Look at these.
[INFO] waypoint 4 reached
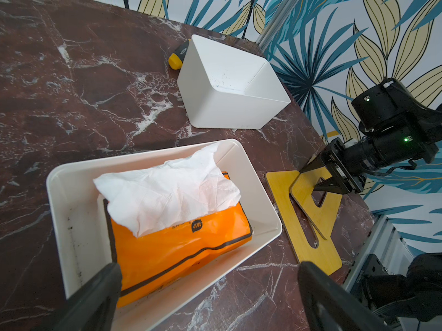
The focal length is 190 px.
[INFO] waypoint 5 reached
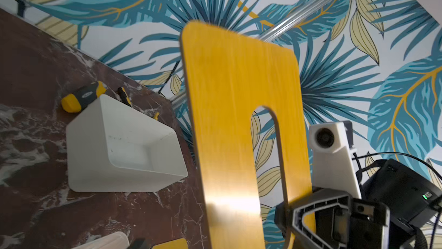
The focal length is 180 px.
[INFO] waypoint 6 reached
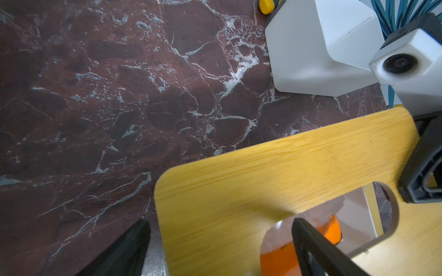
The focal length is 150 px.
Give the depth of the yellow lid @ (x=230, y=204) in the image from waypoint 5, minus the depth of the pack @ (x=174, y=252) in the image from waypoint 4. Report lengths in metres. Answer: -0.052
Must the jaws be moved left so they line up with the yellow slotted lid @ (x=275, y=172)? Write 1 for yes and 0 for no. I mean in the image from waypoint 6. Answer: 0
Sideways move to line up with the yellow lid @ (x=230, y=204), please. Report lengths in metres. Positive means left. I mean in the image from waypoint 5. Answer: -0.006
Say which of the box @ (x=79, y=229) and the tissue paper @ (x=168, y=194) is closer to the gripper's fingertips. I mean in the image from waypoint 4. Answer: tissue paper
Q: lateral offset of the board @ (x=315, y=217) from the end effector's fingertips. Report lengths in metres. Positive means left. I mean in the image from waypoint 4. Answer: -0.237
